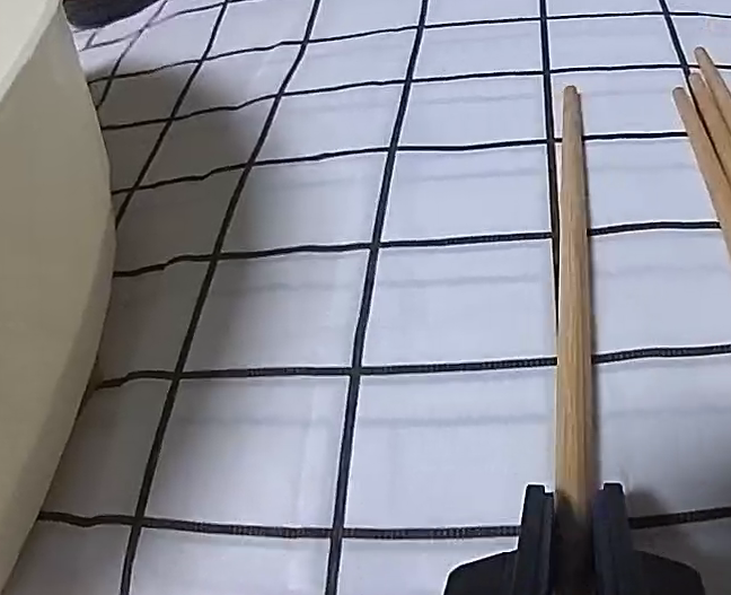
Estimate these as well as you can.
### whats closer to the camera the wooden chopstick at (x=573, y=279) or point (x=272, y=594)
point (x=272, y=594)

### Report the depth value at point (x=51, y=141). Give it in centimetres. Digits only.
14.5

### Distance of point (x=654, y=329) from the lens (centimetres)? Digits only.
14.5

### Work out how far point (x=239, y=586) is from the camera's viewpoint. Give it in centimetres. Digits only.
13.1

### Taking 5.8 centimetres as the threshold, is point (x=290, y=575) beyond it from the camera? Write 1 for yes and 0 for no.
1

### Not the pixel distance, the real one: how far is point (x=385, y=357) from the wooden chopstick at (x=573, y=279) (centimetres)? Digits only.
4.8

